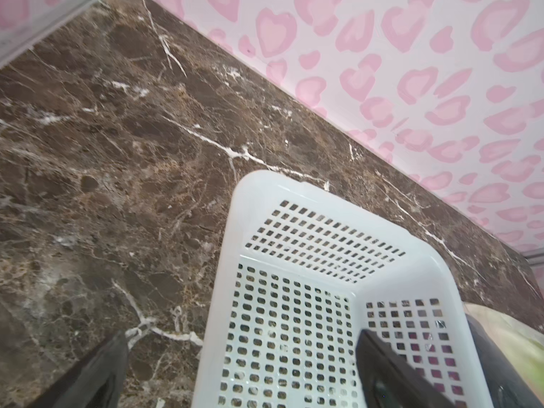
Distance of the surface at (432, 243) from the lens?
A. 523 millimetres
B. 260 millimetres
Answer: A.
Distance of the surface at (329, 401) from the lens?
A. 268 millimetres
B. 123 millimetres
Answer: A.
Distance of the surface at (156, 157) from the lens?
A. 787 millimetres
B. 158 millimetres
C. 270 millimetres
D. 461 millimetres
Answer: C.
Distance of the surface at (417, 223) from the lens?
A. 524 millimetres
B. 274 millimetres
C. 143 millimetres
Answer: A.
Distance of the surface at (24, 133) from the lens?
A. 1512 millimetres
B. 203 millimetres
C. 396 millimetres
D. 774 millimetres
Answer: B.
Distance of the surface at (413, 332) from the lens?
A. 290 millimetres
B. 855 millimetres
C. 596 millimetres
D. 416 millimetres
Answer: A.
